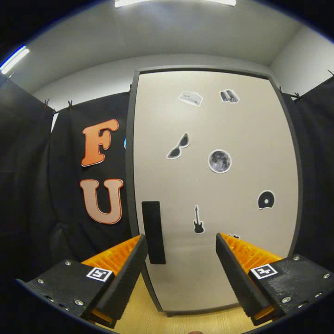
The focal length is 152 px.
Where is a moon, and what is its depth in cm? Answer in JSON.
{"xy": [220, 161], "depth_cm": 27.8}
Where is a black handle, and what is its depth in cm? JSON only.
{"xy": [153, 232], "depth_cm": 27.4}
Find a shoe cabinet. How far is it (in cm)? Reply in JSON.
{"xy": [215, 185], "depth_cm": 27.4}
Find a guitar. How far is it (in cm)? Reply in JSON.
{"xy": [196, 221], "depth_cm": 27.0}
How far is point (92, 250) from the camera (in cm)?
74.1
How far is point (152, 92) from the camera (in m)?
0.296
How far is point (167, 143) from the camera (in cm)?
28.4
